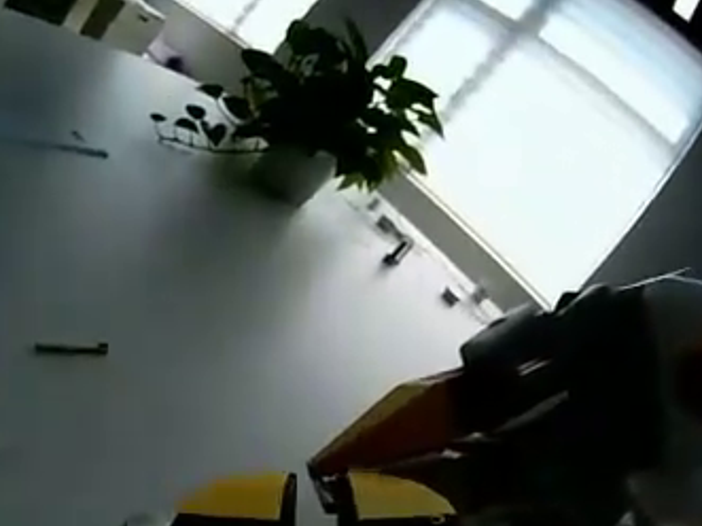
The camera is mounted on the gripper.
Estimate, in the real 3D scene, the distance from the surface at (497, 94) to the surface at (459, 83).
a: 97.0 cm b: 47.9 cm c: 23.7 cm
-> c: 23.7 cm
I'm wondering how far the surface at (71, 491) is from the surface at (344, 62).
a: 234.2 cm b: 138.4 cm c: 81.8 cm
-> c: 81.8 cm
Estimate depth: the surface at (677, 440).
a: 101.8 cm b: 12.3 cm c: 50.3 cm d: 24.8 cm
-> b: 12.3 cm
Which is closer to where the photo was taken from, the surface at (378, 414) or the surface at (497, 94)?
a: the surface at (378, 414) b: the surface at (497, 94)
-> a: the surface at (378, 414)
How far away does the surface at (71, 491) sit from the point where this was shot?
a: 7.8 cm b: 3.6 cm c: 16.9 cm d: 1.7 cm
-> c: 16.9 cm
the surface at (344, 62) vs the surface at (459, 83), which is further away
a: the surface at (459, 83) b: the surface at (344, 62)
-> a: the surface at (459, 83)
